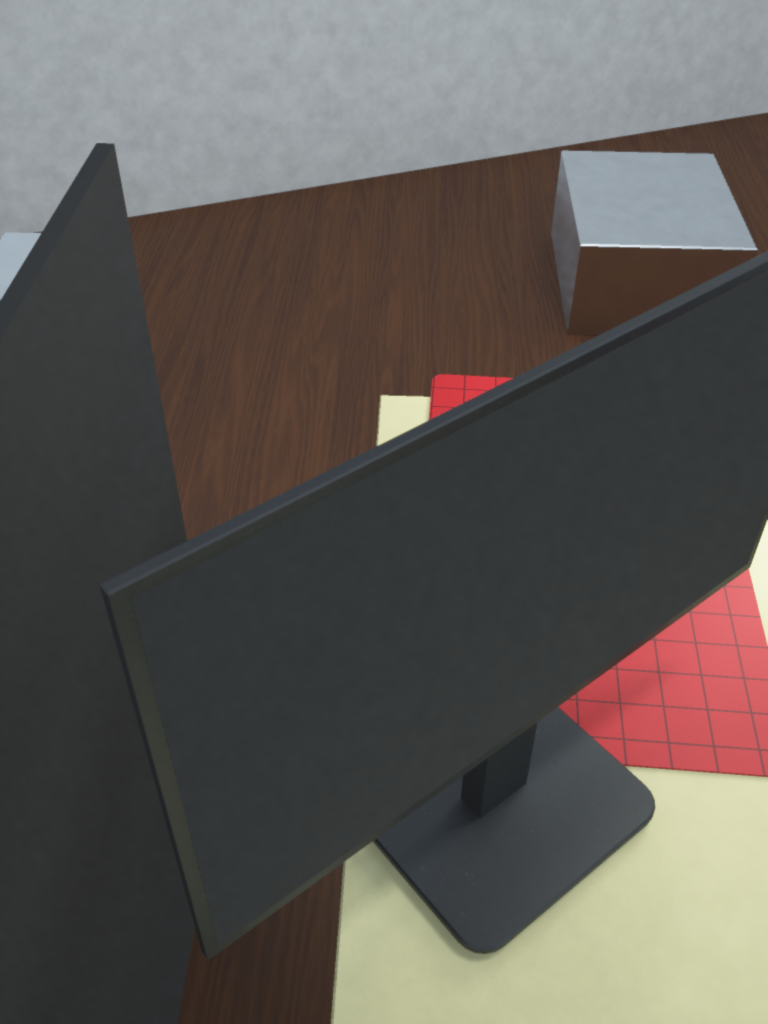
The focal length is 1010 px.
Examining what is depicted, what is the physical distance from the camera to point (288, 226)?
3.503 m

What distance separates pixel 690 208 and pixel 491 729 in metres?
2.592

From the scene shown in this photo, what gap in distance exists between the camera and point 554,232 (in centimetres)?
337.5

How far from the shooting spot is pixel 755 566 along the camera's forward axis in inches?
43.17

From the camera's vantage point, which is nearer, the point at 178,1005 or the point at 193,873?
the point at 193,873

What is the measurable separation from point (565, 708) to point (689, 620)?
0.590 feet

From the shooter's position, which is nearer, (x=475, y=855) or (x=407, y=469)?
(x=407, y=469)

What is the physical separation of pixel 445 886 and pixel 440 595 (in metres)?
0.341

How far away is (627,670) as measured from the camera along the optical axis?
98.9 cm

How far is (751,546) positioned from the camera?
888mm

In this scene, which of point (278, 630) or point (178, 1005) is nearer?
point (278, 630)

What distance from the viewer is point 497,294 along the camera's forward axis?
317.7 cm

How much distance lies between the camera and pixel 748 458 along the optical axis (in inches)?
30.43

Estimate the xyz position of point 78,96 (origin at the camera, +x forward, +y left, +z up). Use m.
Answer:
(3.233, 0.982, 1.335)

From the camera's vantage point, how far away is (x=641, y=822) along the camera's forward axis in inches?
33.77

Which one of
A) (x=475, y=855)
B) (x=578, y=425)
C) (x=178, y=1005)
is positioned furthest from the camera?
(x=178, y=1005)

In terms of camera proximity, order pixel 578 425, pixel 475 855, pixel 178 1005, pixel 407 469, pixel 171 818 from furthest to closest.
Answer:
1. pixel 178 1005
2. pixel 475 855
3. pixel 578 425
4. pixel 171 818
5. pixel 407 469

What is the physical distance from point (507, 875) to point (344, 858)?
18.2 cm

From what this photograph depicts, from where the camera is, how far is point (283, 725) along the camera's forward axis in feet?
1.828

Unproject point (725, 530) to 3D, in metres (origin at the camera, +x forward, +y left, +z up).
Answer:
(0.826, -0.280, -0.015)

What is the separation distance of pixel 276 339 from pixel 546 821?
2312 millimetres

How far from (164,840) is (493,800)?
76.3cm

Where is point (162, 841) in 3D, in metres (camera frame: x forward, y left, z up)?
(1.445, 0.318, -0.473)
